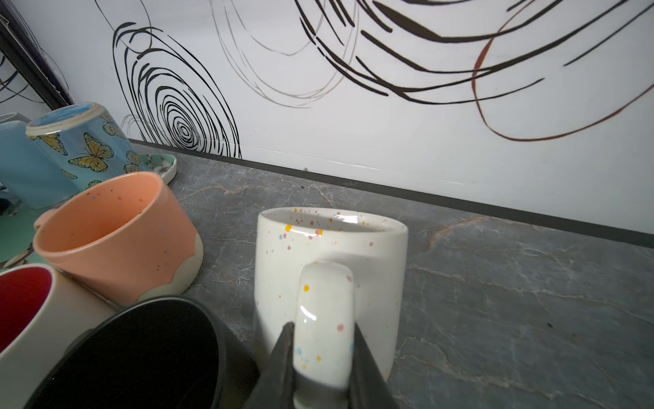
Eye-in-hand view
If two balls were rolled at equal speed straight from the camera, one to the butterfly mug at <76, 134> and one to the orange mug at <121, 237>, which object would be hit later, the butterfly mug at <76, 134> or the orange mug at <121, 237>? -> the butterfly mug
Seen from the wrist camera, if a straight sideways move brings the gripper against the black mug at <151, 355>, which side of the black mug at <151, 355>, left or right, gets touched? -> right
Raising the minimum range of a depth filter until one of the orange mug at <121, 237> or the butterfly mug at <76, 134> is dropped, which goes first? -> the orange mug
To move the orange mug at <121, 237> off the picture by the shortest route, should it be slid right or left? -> left
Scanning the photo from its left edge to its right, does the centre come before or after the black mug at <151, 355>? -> after
